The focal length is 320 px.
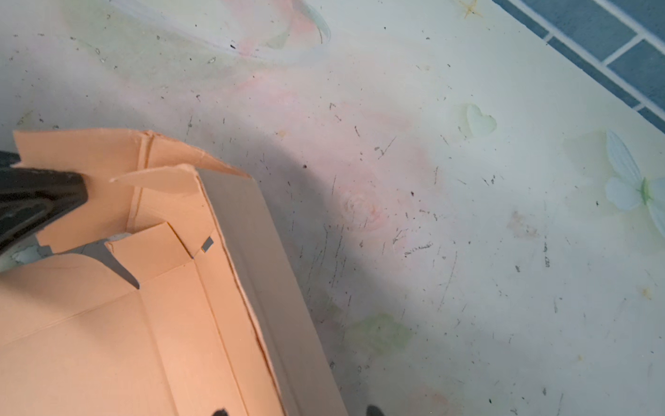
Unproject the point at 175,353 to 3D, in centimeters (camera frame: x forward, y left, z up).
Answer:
(18.3, 9.9, -8.6)

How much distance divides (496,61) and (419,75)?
0.326 feet

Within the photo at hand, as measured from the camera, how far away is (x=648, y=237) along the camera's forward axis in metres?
0.357

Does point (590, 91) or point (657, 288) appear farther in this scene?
point (590, 91)

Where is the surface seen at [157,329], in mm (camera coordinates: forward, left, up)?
(185, 111, -73)

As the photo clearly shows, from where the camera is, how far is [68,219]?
5.17 inches

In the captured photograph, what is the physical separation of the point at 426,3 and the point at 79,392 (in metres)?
0.450

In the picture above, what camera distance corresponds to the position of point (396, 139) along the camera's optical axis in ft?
1.005

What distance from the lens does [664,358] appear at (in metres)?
0.309

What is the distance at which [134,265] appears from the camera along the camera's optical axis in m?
0.181

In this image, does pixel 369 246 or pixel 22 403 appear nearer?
pixel 22 403

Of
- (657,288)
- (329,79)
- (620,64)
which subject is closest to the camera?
(329,79)

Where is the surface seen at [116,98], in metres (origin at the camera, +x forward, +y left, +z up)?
(0.239, 0.168, 0.079)

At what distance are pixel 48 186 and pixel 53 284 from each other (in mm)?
106

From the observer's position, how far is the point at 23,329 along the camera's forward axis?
160mm

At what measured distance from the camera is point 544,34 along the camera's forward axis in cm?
42.4

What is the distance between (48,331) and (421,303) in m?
0.255

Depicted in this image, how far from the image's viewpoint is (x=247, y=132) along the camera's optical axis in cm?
26.3

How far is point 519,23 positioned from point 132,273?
46.5 cm

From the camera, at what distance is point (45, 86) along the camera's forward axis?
225 millimetres

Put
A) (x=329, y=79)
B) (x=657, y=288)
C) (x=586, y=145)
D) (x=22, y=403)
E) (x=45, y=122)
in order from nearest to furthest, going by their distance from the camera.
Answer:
(x=22, y=403) → (x=45, y=122) → (x=329, y=79) → (x=657, y=288) → (x=586, y=145)

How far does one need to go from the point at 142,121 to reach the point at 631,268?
0.452 meters
